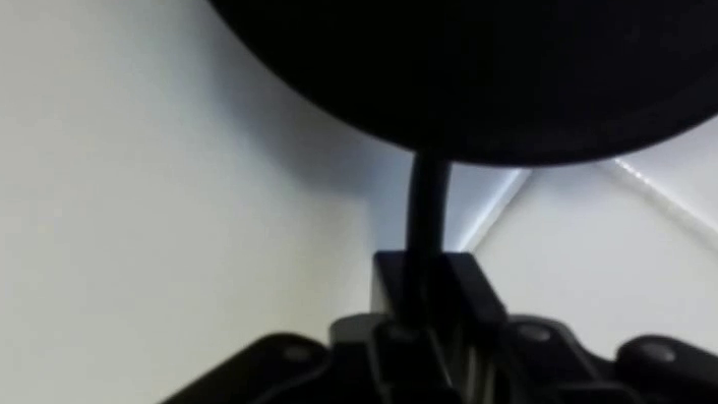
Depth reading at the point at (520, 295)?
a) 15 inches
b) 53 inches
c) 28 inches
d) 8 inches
d) 8 inches
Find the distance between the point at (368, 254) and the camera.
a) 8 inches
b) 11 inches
a) 8 inches
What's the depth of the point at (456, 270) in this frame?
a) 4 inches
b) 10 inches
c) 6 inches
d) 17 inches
c) 6 inches
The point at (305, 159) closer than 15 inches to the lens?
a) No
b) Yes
b) Yes
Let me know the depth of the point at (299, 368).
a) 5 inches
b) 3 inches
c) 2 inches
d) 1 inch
a) 5 inches
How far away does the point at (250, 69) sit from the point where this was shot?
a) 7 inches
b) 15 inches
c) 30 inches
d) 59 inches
a) 7 inches
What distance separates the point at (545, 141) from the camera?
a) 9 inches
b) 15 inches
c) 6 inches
c) 6 inches
